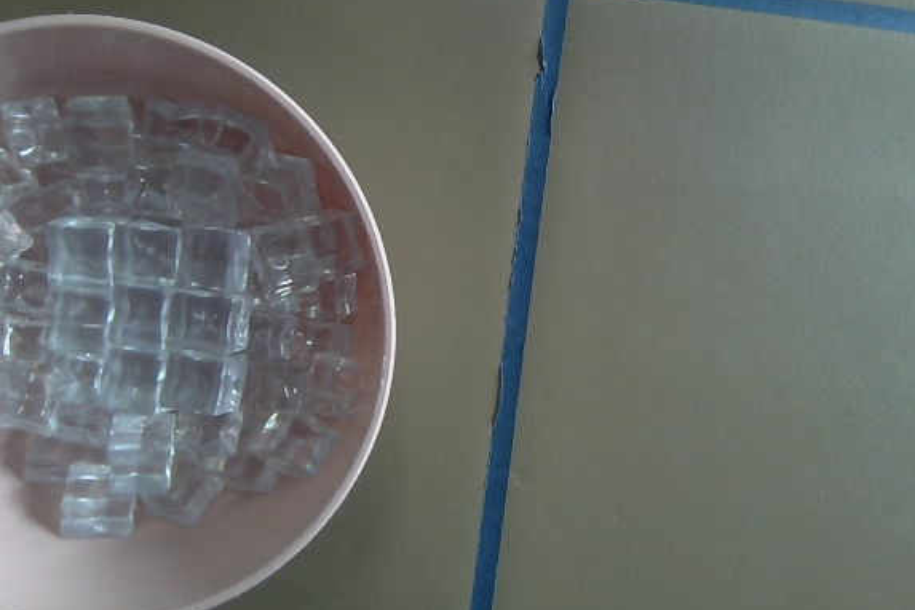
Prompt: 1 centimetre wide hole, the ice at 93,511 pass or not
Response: Nope.

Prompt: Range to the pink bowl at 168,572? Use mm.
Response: 269 millimetres.

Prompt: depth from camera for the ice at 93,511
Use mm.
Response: 282 millimetres.

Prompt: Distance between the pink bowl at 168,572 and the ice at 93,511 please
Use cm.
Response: 4 centimetres.

